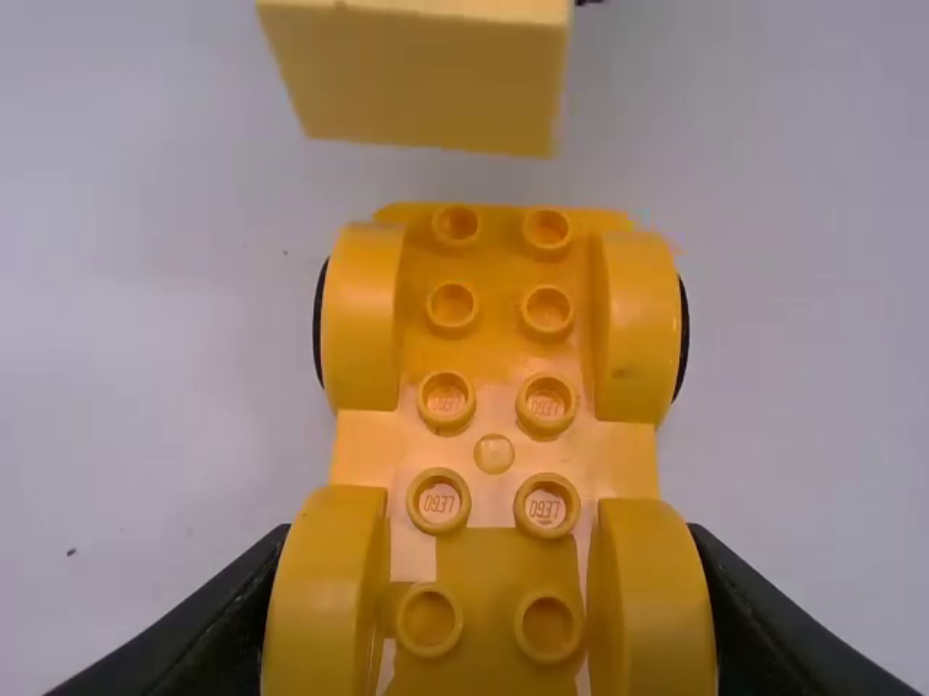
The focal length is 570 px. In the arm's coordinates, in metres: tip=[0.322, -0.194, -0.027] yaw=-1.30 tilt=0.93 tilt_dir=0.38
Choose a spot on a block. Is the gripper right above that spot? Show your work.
Block: at (421, 80)
Going straight down, the gripper lands at: (479, 558)
Gap right in the image: about 0.001 m
Gap up in the image: about 0.045 m
Image right, in the arm's axes = (cos(yaw), sin(yaw)) = (cos(-1.30), sin(-1.30)) = (0.267, -0.964)
Image up, in the arm's axes = (-sin(yaw), cos(yaw)) = (0.964, 0.267)
Move = gap right * image right + gap up * image up = 0.001 * (0.267, -0.964) + 0.045 * (0.964, 0.267) = (0.044, 0.011) m
Target = tip + move = (0.322, -0.194) + (0.044, 0.011) = (0.366, -0.183) m
Length of the move = sqrt(0.044^2 + 0.011^2) = 0.045 m
Lined up (within 0.02 m)? 0.045 >= 0.02, so no
